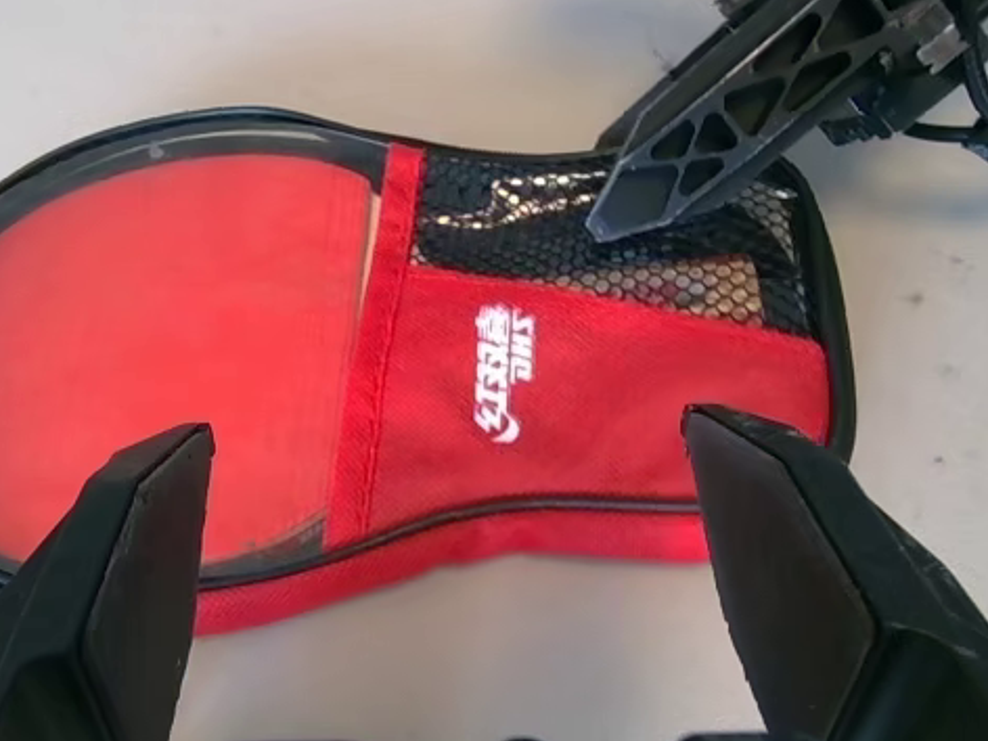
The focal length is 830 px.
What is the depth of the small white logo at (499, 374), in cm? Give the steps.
Real span ~ 1.5 cm
Edge pixels: (479, 374), (533, 375)
Span in the image = sqrt((533 - 479)**2 + (375 - 374)**2) = 54 px
Distance from the camera = focal length * real span / span in the image = 830 * 1.5 / 54 = 23.1 cm
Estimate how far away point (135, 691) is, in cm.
8.9
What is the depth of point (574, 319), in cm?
22.7
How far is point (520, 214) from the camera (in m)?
0.25
